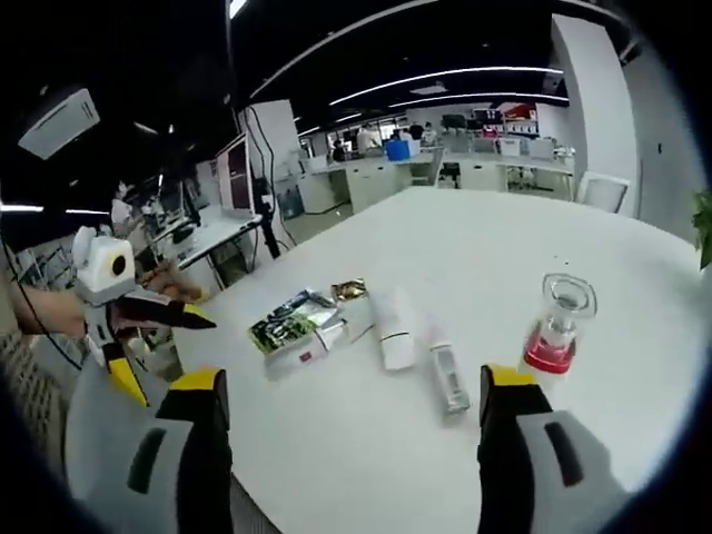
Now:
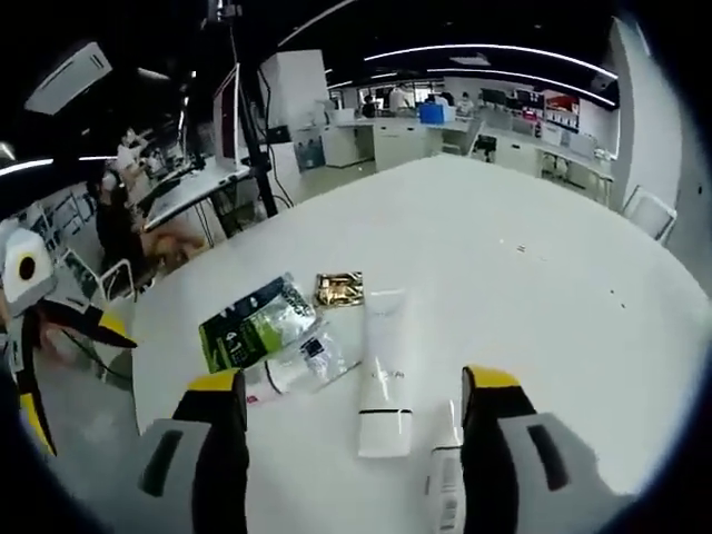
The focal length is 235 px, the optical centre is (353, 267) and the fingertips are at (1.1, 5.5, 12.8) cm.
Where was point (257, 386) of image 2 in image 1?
[311, 347]
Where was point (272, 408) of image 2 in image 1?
[321, 363]
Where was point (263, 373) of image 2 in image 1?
[314, 338]
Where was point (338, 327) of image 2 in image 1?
[354, 311]
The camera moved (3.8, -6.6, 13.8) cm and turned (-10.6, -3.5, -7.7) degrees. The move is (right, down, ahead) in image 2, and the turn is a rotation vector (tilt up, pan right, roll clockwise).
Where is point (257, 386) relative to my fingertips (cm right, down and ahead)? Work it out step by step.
In image 1: (311, 347)
Lens distortion: too large to triangulate
Estimated depth ≈ 17.7 cm
Right of the camera ≈ -8.5 cm
Down from the camera ≈ 10.6 cm
Offset = (right, down, depth) - fingertips = (-8.5, 10.6, 17.7) - (1.1, 5.5, 12.8) = (-9.6, 5.1, 4.9) cm
Between the fingers? no
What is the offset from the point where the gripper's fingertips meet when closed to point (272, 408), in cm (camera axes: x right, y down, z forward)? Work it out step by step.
In image 1: (321, 363)
Lens distortion: too large to triangulate
Estimated depth ≈ 18.4 cm
Right of the camera ≈ -7.7 cm
Down from the camera ≈ 13.5 cm
Offset = (right, down, depth) - fingertips = (-7.7, 13.5, 18.4) - (1.1, 5.5, 12.8) = (-8.8, 8.0, 5.6) cm
Between the fingers? no
